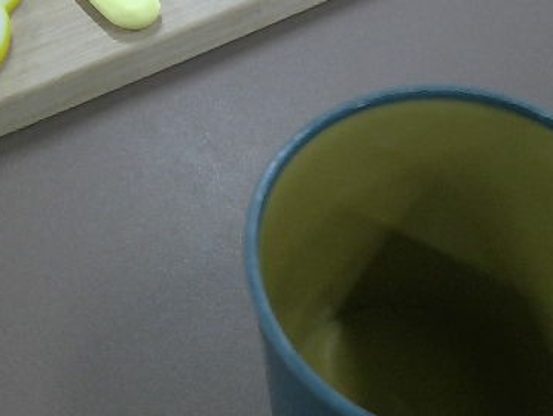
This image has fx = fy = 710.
Camera-to-pixel <52, 349> range?
Somewhere near 229 mm.
Pixel <527, 237> to pixel <457, 201>, how far?
Best guess: 20 mm.
I'd like the distance from the camera to pixel <410, 74>.
298 mm from the camera.
